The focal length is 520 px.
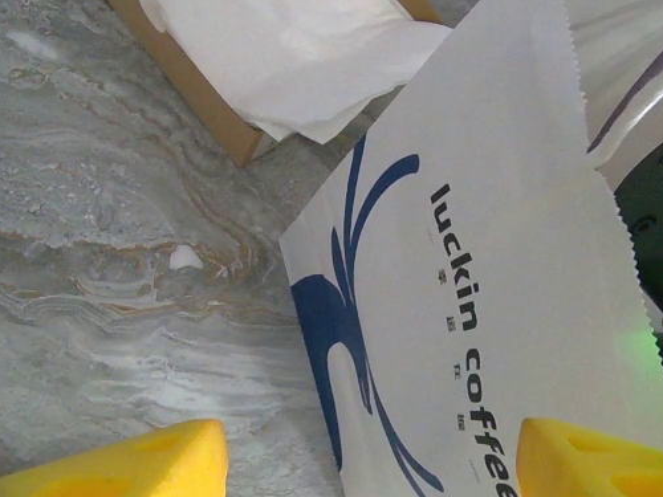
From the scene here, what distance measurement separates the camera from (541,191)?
14.0 centimetres

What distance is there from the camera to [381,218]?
0.23 metres

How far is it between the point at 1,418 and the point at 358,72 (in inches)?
12.23

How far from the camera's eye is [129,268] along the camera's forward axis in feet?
1.15

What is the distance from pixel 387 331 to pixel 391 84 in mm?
174

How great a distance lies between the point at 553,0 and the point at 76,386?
320mm

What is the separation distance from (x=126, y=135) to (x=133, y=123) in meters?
0.01

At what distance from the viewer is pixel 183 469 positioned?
0.07m

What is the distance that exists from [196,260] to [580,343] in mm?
284

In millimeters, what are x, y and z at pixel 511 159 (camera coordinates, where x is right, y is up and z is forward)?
(52, 26, 149)

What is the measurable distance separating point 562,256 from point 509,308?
2.8 cm

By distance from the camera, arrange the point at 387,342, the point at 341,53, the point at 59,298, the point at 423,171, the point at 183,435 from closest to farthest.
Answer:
the point at 183,435
the point at 423,171
the point at 387,342
the point at 59,298
the point at 341,53

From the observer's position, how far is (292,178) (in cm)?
41.4

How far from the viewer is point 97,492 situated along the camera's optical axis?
73 mm

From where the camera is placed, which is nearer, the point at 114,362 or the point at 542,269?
the point at 542,269

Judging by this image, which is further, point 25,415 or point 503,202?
point 25,415

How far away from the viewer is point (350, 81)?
35.0 cm

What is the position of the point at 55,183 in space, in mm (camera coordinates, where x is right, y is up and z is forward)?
(-180, 42, 350)

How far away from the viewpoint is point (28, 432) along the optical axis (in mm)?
306

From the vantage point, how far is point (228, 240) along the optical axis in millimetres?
381

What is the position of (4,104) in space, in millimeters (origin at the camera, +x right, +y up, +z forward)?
(-214, 95, 352)

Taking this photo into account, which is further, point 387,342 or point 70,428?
point 70,428

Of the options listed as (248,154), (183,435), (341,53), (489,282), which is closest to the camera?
(183,435)
